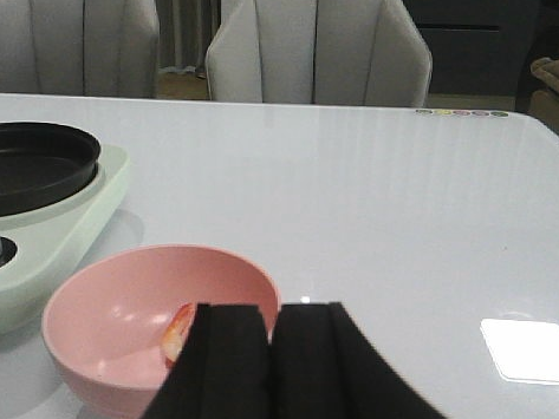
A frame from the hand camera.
closest between pixel (388, 176) and pixel (410, 346): Pixel (410, 346).
the bowl at pixel (138, 327) camera distance: 0.381m.
estimated depth of pixel (488, 336): 0.420m.
